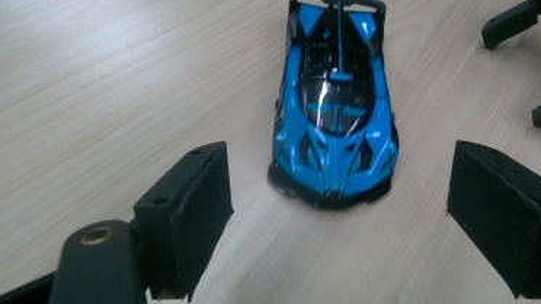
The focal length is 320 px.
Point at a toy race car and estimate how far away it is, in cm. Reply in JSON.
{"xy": [335, 152], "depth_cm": 15.9}
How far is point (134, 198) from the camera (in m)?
0.155
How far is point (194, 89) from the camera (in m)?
0.198
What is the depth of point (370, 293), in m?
0.145
